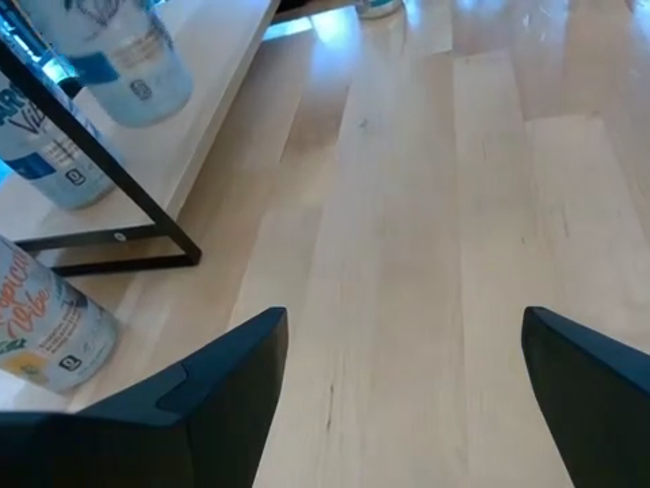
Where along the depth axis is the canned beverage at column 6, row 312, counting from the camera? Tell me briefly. Around 218 mm.
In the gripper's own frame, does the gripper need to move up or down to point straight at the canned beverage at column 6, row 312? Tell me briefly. You'd move down.
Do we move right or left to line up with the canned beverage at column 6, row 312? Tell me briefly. Left!
